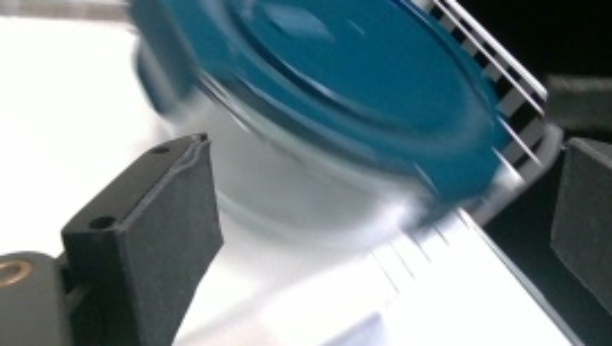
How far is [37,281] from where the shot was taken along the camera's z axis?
70 millimetres

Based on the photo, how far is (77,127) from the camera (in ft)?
1.48

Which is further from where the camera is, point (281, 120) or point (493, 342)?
point (493, 342)

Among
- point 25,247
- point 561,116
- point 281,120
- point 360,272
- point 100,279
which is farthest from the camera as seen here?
point 360,272

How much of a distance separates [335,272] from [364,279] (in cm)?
3.9

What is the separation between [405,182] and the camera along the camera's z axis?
0.568 feet

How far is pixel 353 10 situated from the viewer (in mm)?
233

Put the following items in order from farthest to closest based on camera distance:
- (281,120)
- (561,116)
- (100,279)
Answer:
(561,116) > (281,120) > (100,279)

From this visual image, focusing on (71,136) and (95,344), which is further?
(71,136)

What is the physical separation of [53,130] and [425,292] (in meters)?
0.38

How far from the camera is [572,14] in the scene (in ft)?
3.16

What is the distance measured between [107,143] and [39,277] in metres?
0.41

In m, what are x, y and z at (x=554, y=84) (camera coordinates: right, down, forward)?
(0.127, -0.045, 0.238)

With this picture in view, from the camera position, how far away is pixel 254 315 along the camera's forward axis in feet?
1.27

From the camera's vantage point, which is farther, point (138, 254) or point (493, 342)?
point (493, 342)

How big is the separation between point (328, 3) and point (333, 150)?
0.09m

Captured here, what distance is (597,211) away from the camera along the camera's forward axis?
91 millimetres

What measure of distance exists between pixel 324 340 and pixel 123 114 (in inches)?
11.05

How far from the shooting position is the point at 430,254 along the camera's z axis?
21.74 inches

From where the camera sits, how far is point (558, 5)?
0.99 metres

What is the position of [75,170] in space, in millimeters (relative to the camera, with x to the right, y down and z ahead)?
(-185, -2, 417)

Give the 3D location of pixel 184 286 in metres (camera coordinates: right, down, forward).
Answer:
(-0.022, 0.021, 0.094)

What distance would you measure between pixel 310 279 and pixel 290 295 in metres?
0.03
